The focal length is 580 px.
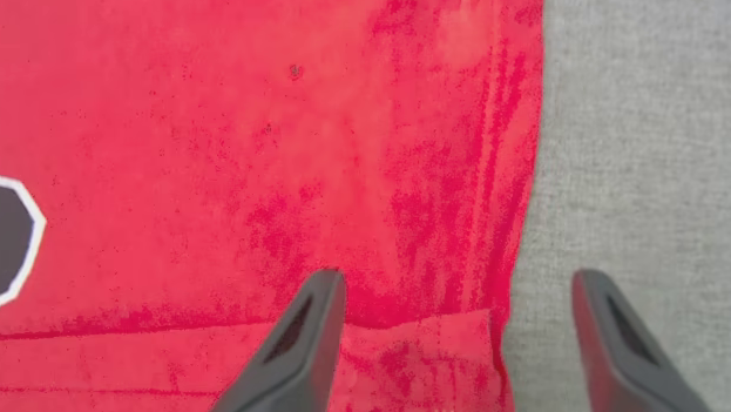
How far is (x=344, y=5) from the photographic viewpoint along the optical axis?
18.3 centimetres

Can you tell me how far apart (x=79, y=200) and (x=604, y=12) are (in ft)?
0.561

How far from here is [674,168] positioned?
16.2 centimetres

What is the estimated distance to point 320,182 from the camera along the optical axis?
171 mm

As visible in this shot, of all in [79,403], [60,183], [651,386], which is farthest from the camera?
[60,183]

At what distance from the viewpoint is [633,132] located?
0.167m

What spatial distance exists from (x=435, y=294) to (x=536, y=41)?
0.085 m

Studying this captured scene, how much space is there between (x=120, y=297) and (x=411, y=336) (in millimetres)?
84

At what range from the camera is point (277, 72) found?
0.183 meters

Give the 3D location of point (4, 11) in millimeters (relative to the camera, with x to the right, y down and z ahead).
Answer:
(-115, -62, 205)

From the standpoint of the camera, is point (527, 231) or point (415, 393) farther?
point (527, 231)

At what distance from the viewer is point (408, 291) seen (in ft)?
0.507

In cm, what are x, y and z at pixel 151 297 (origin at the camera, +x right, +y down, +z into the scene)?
(-5.9, 2.6, 16.9)

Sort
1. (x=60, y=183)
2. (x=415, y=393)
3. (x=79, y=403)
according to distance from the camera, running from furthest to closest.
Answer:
(x=60, y=183)
(x=79, y=403)
(x=415, y=393)

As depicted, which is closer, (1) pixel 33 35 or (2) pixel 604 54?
(2) pixel 604 54

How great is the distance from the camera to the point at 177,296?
16.8 cm

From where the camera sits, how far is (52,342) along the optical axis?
0.169 m

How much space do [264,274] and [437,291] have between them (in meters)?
0.049

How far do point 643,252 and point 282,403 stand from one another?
0.395ft

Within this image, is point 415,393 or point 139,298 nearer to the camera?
point 415,393

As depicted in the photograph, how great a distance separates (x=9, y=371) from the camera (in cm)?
17.0

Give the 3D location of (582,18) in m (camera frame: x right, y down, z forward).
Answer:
(0.069, -0.060, 0.180)

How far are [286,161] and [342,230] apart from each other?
0.090ft
